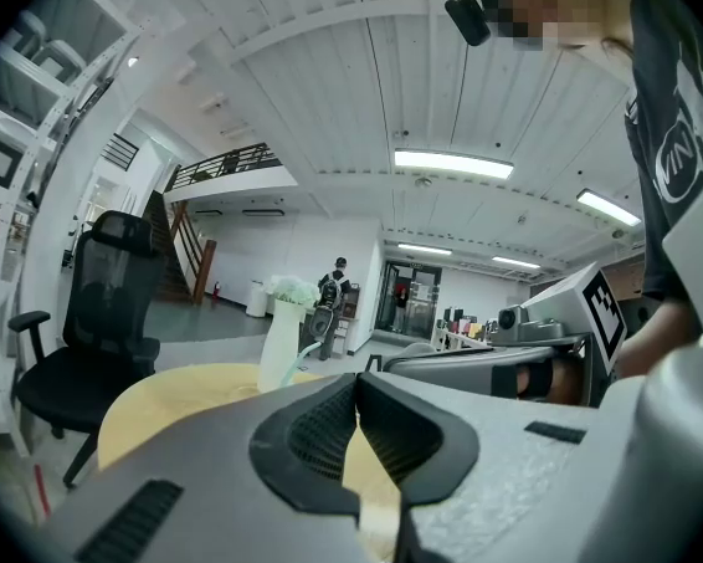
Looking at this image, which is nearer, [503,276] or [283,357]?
[283,357]

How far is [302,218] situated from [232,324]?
2685 millimetres

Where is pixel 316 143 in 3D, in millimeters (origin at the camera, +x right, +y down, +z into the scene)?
(-462, -1793, 2100)

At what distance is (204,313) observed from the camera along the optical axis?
2418 millimetres

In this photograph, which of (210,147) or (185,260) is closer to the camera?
(185,260)

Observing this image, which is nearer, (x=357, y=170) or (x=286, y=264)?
(x=357, y=170)

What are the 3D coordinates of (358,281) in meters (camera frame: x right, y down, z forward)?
(0.130, 0.000, 3.570)

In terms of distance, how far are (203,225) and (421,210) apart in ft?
19.32

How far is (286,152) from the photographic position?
79.85 inches

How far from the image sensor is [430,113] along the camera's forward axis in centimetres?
121.1

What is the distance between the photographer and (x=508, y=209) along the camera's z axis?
2347mm

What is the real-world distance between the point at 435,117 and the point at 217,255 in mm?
5297

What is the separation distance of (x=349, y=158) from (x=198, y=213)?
4806mm

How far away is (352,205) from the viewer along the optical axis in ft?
11.59

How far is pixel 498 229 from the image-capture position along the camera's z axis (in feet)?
9.77

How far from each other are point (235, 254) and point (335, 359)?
349.6cm

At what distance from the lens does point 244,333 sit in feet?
7.00

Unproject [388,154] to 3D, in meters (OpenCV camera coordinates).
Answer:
(0.459, -1.603, 2.086)

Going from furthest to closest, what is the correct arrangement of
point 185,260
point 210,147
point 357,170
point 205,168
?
point 210,147
point 205,168
point 185,260
point 357,170

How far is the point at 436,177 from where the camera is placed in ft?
7.39

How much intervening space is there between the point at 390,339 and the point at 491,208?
170.82 inches

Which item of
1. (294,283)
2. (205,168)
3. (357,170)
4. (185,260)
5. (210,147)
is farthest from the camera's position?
(210,147)

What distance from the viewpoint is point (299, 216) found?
13.221 feet
